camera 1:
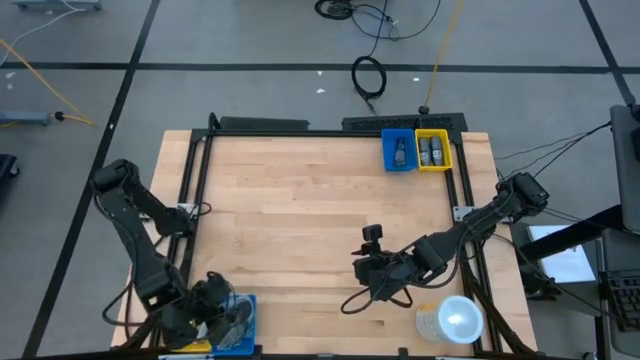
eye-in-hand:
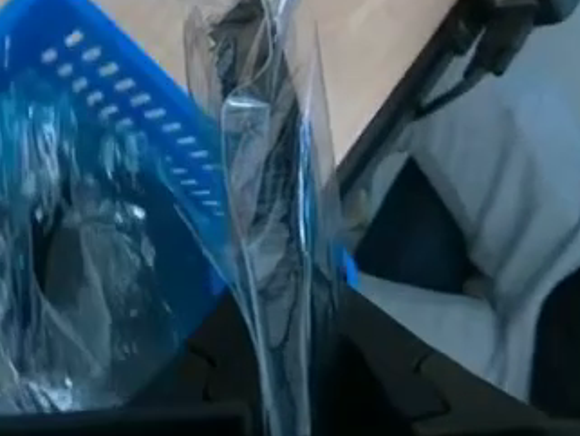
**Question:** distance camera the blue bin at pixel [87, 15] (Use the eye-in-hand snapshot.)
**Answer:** 157 mm or so.

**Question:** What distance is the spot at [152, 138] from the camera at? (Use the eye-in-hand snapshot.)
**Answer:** I'd say 205 mm.

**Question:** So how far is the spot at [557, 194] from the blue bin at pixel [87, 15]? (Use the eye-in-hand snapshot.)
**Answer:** Estimated: 668 mm.

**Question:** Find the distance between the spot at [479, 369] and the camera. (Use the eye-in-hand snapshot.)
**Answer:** The camera is 697 mm from the spot at [479, 369].

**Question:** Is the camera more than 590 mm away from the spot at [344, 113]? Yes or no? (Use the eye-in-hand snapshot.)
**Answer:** no

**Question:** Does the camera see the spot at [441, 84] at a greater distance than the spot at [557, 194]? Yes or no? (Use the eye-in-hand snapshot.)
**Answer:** no

